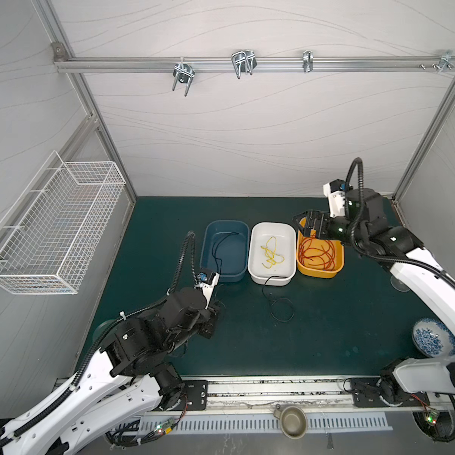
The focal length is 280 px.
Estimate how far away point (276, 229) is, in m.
1.052
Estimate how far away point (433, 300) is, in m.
0.469
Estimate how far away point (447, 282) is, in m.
0.463
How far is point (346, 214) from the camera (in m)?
0.579
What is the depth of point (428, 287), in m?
0.470
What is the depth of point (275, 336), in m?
0.865
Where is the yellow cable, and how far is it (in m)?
(270, 250), 1.023 m
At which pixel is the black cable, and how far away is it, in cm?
(233, 232), 110.0 cm
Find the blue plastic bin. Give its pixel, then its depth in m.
(234, 236), 1.098 m
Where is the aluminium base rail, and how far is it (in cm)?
(333, 394), 76.1 cm
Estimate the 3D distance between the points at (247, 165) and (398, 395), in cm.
88.4
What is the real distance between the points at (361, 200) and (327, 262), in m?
0.517
